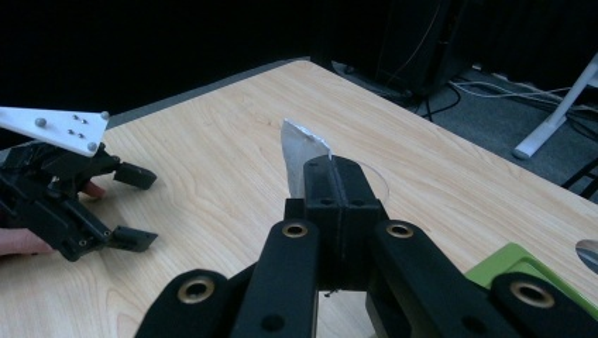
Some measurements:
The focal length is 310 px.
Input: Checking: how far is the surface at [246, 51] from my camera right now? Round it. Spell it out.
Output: forty-seven inches
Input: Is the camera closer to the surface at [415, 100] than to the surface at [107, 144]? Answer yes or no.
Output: no
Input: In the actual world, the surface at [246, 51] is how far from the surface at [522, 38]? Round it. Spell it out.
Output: sixty-three inches
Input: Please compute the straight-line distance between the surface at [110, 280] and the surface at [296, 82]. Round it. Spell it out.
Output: seventeen inches
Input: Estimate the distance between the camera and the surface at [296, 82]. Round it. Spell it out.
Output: twenty-two inches
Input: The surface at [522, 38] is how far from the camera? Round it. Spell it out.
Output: sixty-eight inches
